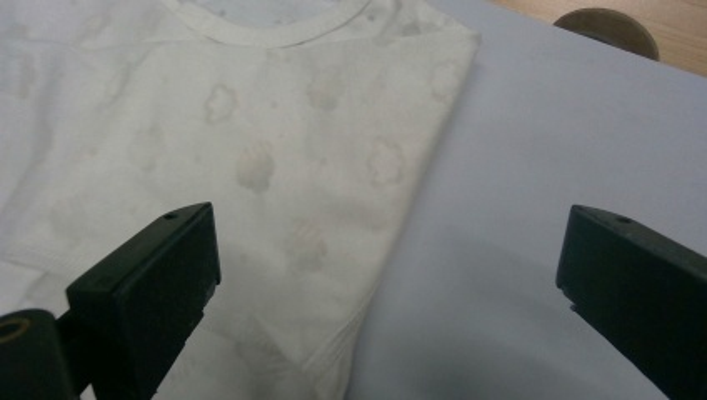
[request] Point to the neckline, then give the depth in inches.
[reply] 275,34, 6.0 inches
